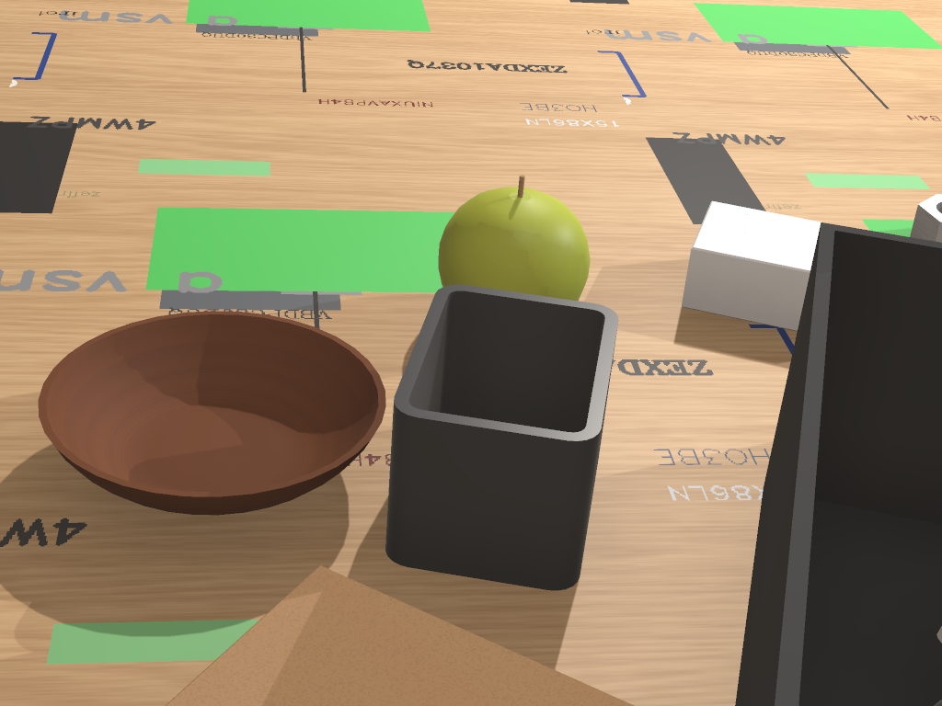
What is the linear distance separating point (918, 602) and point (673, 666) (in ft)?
0.334

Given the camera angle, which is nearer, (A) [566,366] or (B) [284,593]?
(B) [284,593]

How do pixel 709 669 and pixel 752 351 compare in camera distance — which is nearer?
pixel 709 669

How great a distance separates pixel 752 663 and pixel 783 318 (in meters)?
0.307

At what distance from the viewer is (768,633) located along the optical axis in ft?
1.268

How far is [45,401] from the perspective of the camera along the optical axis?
0.559 m

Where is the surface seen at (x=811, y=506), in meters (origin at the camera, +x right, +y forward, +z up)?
(0.089, 0.384, -0.040)

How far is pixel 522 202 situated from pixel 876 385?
0.186 meters

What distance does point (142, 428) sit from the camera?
1.951 ft

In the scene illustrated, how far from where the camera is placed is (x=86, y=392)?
0.589 meters

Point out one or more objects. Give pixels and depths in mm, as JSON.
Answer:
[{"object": "bowl", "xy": [212, 410], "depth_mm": 610}]

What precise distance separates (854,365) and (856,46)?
609 mm

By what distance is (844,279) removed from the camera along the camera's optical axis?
0.540 m

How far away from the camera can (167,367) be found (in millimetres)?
617

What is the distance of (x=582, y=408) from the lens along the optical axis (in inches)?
23.76

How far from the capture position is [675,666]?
504mm

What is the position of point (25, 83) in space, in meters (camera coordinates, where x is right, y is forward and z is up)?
(-0.277, 0.914, 0.168)

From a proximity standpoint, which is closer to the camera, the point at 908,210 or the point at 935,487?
the point at 935,487
